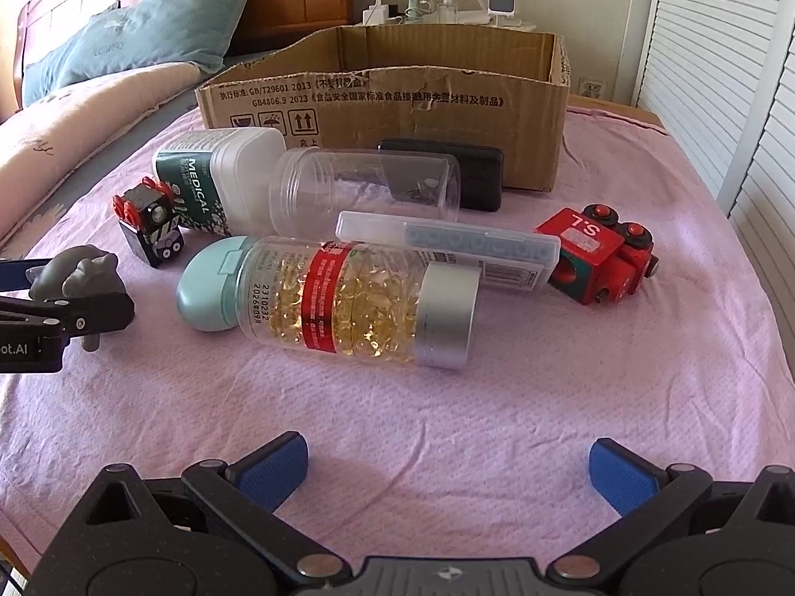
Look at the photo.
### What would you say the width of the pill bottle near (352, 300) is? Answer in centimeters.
4.2 cm

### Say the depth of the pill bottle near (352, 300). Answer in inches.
5.9 in

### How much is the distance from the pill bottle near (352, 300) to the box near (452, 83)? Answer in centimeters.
15.4 cm

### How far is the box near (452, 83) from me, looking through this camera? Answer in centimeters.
22.0 cm

